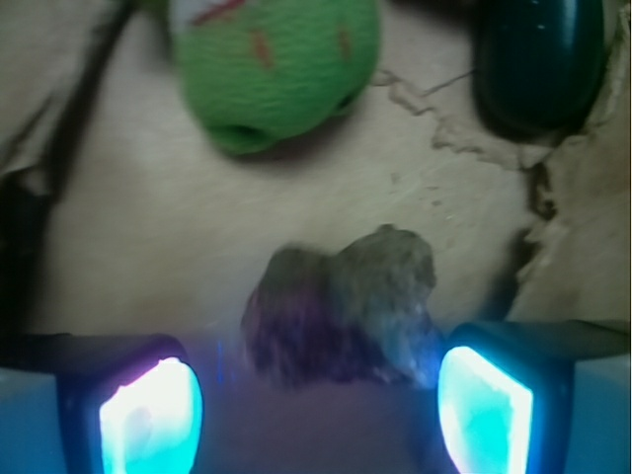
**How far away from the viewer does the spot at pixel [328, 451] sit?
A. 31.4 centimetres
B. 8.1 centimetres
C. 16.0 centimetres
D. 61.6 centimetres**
B.

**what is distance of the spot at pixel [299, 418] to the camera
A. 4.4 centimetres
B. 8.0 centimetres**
B.

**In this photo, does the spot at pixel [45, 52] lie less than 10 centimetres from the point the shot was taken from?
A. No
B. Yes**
B.

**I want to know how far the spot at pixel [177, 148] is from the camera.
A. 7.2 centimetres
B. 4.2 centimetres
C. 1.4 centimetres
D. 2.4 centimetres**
A.

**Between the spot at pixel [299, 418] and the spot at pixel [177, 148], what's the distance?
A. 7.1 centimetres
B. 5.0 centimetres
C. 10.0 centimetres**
A.

